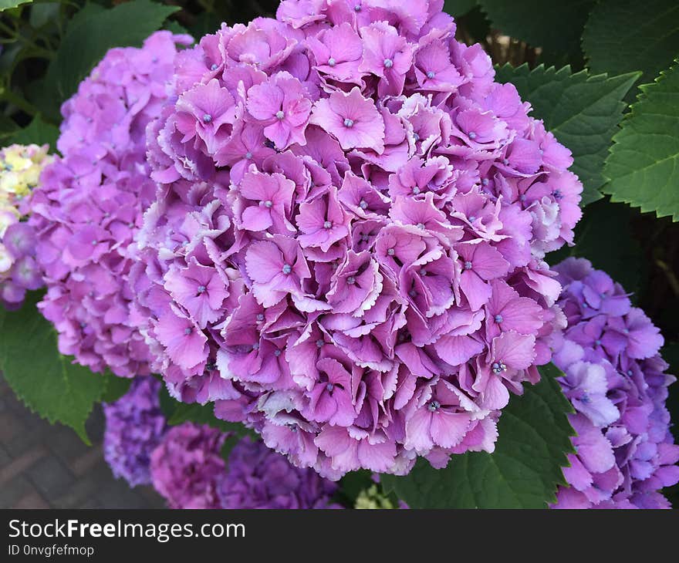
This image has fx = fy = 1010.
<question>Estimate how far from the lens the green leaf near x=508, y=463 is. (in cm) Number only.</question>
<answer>45.3</answer>
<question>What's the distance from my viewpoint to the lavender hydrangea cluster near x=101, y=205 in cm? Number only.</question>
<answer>50.8</answer>
